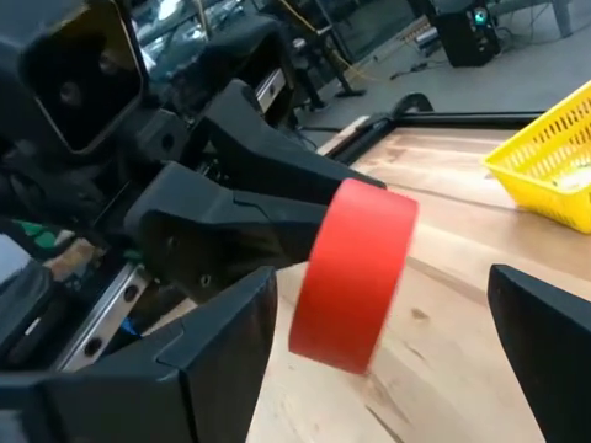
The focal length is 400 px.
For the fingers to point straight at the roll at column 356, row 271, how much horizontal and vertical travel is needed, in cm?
1.0 cm to the left, 1.0 cm up.
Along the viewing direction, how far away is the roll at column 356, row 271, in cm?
9.8 cm.
